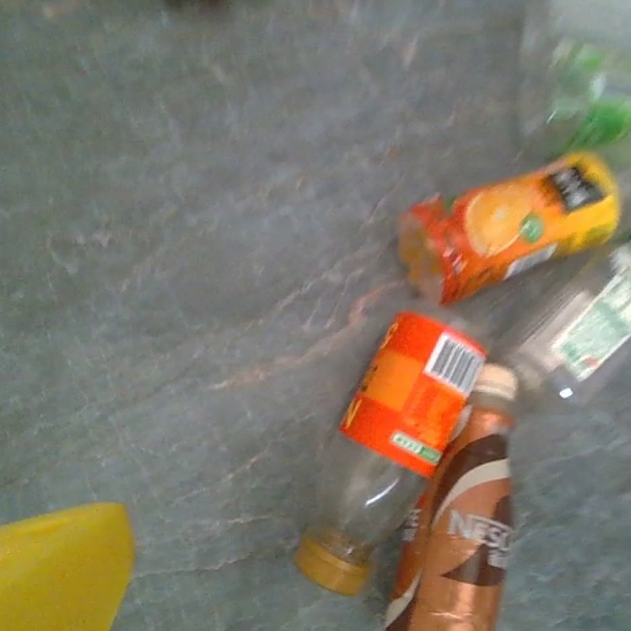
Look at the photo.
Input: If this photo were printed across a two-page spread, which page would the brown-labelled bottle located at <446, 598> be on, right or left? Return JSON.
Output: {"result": "right"}
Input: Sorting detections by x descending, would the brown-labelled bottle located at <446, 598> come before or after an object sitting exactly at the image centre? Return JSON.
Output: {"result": "before"}
